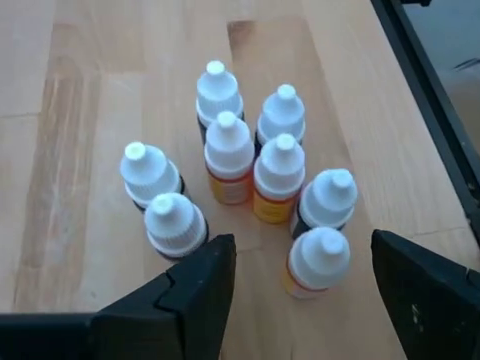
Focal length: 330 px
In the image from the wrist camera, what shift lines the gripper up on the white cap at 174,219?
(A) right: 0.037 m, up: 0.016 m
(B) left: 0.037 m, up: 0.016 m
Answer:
(B)
